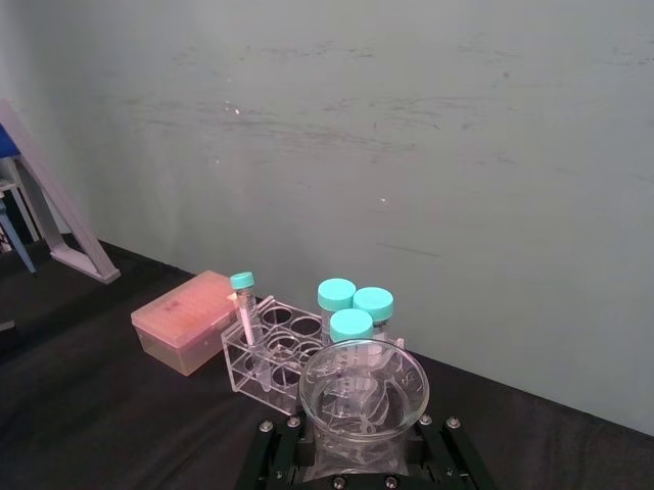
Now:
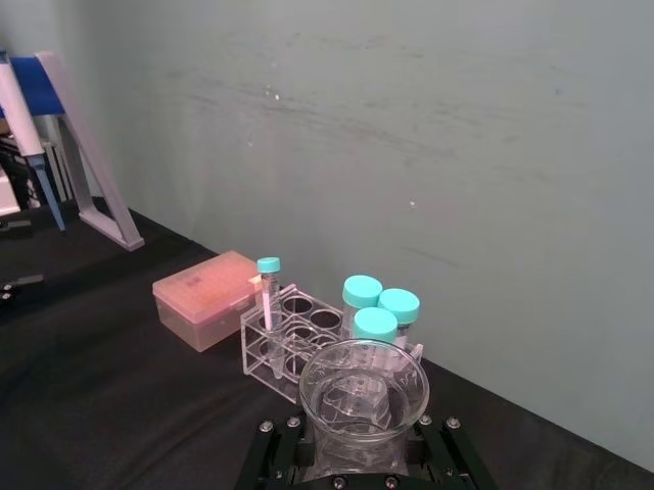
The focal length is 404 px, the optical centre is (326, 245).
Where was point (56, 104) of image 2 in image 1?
[11, 147]
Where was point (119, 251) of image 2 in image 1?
[95, 286]
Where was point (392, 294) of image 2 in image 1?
[366, 293]
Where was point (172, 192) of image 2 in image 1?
[145, 219]
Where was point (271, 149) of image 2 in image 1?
[238, 164]
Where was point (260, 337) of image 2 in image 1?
[243, 353]
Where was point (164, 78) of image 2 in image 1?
[121, 105]
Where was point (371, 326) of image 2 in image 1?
[347, 327]
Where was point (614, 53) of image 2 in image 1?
[551, 34]
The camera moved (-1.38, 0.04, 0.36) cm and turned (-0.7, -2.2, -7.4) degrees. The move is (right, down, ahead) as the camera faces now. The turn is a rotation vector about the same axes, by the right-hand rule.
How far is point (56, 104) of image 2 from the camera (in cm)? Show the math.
In image 1: (11, 147)
Lens distortion: small
With the camera's turn undone = (11, 147) rotated by (0.7, 2.2, 7.4) degrees = (49, 107)
Shift in x = 49 - 56 = -7 px, too small to triangulate
Depth ≈ 52.7 cm
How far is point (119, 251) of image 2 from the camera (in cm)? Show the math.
In image 1: (95, 286)
Lens distortion: small
With the camera's turn undone = (95, 286) rotated by (0.7, 2.2, 7.4) degrees = (112, 252)
Shift in x = 112 - 119 = -7 px, too small to triangulate
Depth ≈ 61.3 cm
